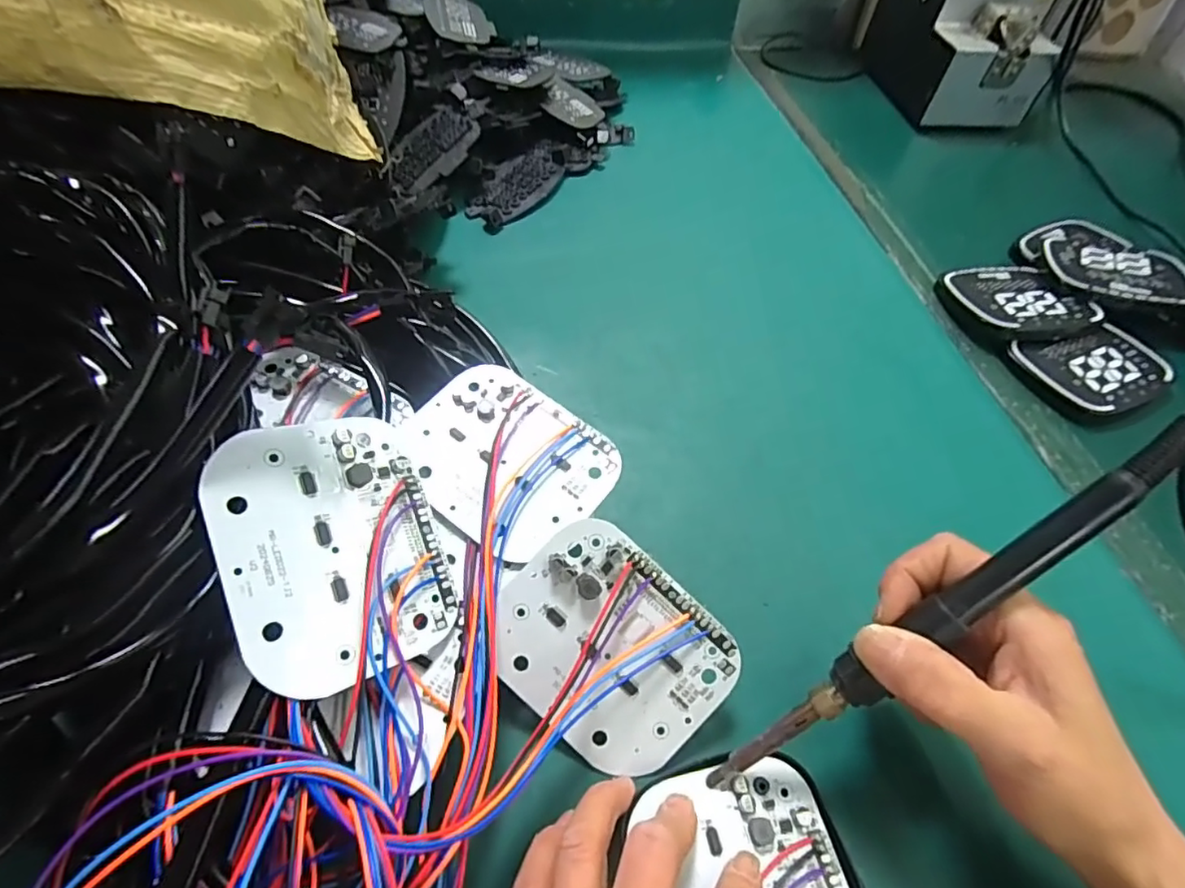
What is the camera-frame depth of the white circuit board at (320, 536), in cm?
22.7
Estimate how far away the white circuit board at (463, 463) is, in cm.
28.4
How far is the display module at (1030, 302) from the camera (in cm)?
44.9
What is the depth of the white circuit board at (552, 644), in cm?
24.9
